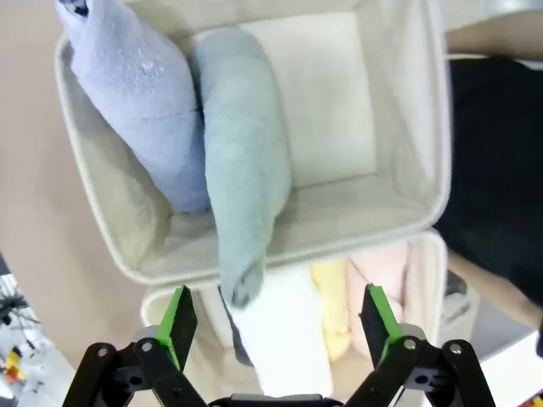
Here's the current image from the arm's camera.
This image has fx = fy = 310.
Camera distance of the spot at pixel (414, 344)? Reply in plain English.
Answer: In camera coordinates, the spot at pixel (414, 344) has a depth of 3.5 inches.
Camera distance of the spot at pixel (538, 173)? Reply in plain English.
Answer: In camera coordinates, the spot at pixel (538, 173) has a depth of 9.1 inches.
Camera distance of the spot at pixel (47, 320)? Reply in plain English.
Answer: In camera coordinates, the spot at pixel (47, 320) has a depth of 16.5 inches.
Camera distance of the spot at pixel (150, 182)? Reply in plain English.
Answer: In camera coordinates, the spot at pixel (150, 182) has a depth of 12.0 inches.
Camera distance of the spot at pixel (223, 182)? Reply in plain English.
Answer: In camera coordinates, the spot at pixel (223, 182) has a depth of 7.9 inches.
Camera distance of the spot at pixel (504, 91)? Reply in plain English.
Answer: In camera coordinates, the spot at pixel (504, 91) has a depth of 10.9 inches.
